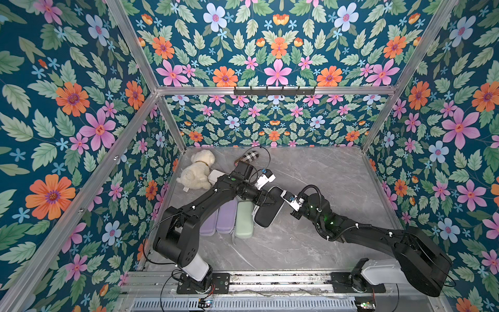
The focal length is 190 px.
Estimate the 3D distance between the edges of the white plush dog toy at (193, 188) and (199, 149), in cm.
22.2
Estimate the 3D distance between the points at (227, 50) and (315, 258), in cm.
96.8
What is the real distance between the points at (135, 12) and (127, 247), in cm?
92.7
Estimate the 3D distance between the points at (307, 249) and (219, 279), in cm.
38.8
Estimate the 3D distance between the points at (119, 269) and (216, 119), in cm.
81.7
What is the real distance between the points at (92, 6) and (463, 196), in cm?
141.0
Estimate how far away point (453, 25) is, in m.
0.691
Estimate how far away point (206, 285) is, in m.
0.663
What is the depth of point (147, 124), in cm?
91.4
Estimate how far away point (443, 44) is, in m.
0.725
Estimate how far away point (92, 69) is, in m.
0.634
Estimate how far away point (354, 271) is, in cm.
66.6
